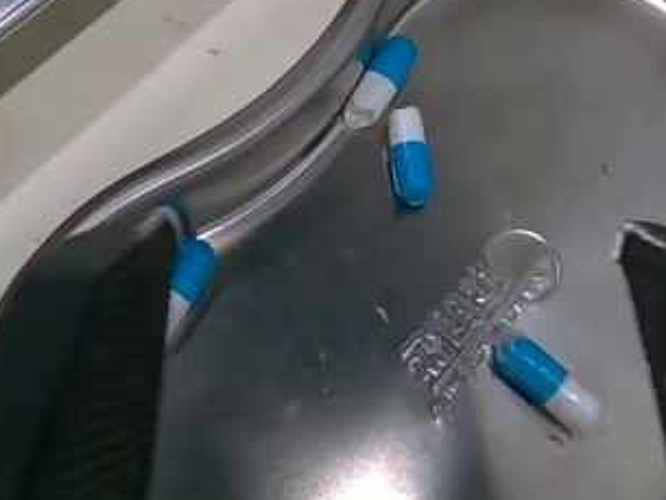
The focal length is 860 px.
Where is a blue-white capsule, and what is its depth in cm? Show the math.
Pixel: (193, 271)
Opposite edges: (176, 332), (203, 240)
Span in pixels = sqrt((203 - 176)^2 + (332 - 240)^2) = 96 px
Physical span ≈ 1.7 cm
Distance = focal length * physical span / span in pixels = 860 * 1.7 / 96 = 15.2 cm
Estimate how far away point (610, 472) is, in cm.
15.4
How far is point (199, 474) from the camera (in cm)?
14.2
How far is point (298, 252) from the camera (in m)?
0.158
